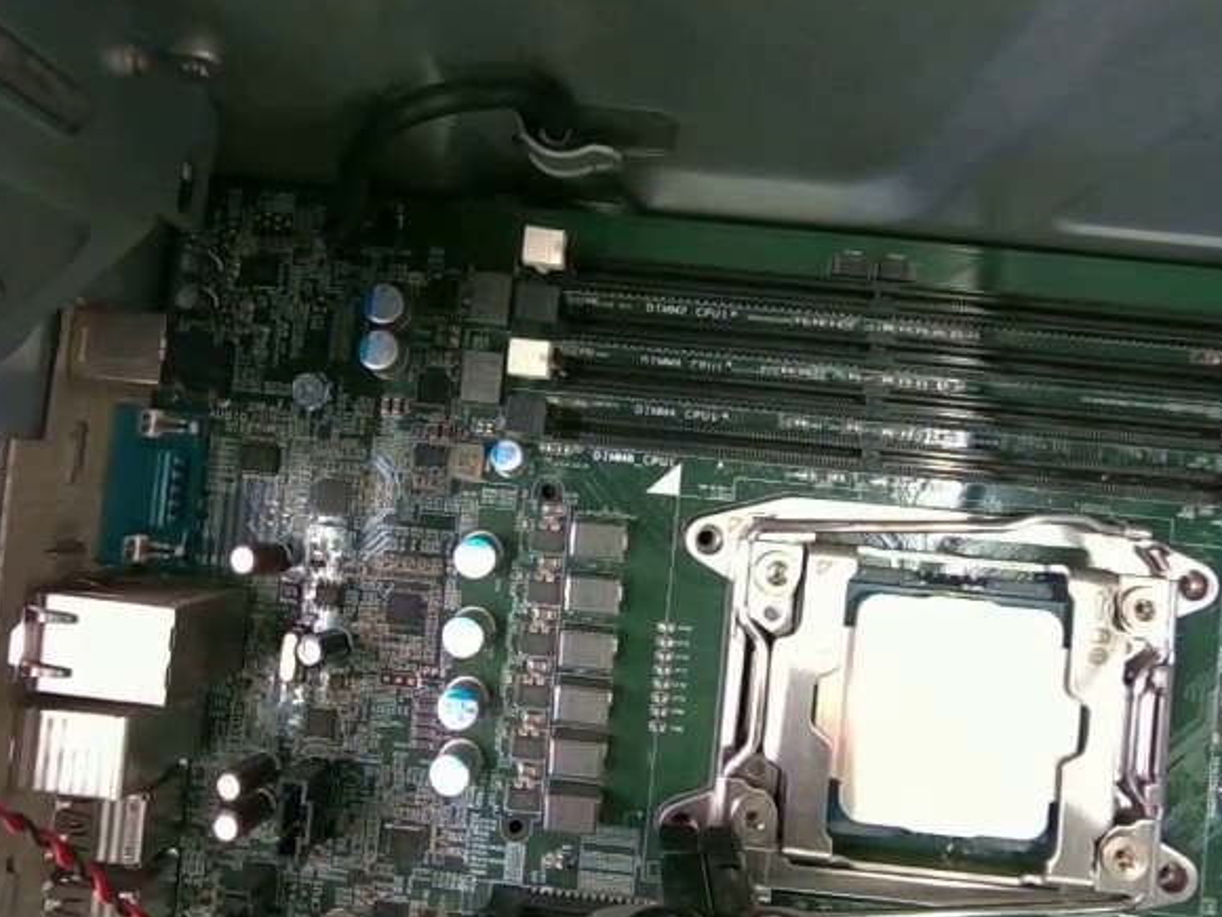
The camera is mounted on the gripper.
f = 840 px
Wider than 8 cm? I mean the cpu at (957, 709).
Nope

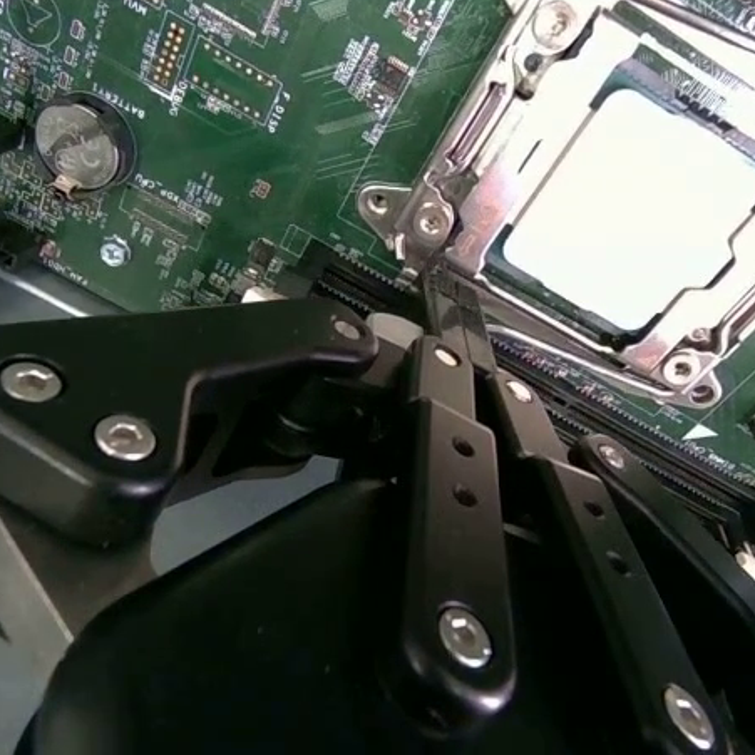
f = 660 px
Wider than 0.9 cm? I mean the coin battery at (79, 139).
Yep

